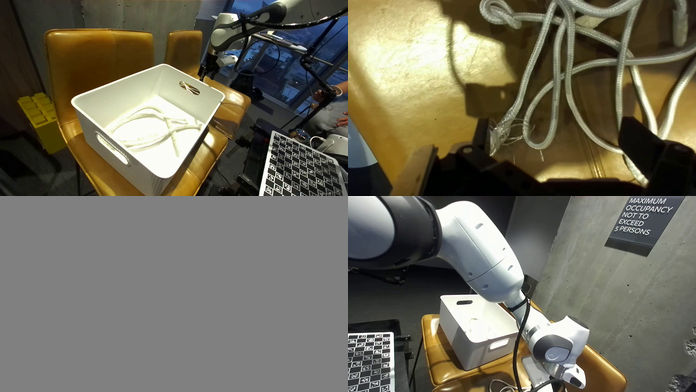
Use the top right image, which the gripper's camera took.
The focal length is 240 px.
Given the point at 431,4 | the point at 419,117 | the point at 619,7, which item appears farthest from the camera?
the point at 419,117

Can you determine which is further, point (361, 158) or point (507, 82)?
point (361, 158)

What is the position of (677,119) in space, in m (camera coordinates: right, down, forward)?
(0.138, 0.019, 0.219)

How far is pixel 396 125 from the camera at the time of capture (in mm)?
234

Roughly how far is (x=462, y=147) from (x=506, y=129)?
11.4 centimetres

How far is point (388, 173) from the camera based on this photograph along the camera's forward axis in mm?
247

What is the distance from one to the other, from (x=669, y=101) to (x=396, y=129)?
0.839 ft

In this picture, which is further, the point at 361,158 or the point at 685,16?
the point at 361,158

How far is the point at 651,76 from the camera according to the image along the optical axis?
212mm

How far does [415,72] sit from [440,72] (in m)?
0.024

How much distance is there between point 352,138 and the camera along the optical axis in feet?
3.531

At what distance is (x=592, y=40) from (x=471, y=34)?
10.5 centimetres

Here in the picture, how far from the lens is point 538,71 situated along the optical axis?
8.60 inches

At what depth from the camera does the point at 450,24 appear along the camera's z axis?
20.9 centimetres

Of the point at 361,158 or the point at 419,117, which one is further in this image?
the point at 361,158

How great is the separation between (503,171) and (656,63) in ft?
0.558

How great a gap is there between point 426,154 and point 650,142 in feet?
0.368

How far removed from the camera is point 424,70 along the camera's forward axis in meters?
0.221

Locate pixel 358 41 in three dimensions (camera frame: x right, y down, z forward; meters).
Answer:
(-0.149, -0.052, 0.214)

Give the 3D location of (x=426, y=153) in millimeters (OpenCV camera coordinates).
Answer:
(-44, 26, 109)

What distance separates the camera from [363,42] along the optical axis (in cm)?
21.4

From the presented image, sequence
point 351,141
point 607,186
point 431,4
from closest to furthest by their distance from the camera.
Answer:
point 607,186, point 431,4, point 351,141

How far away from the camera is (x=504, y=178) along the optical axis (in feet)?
0.293
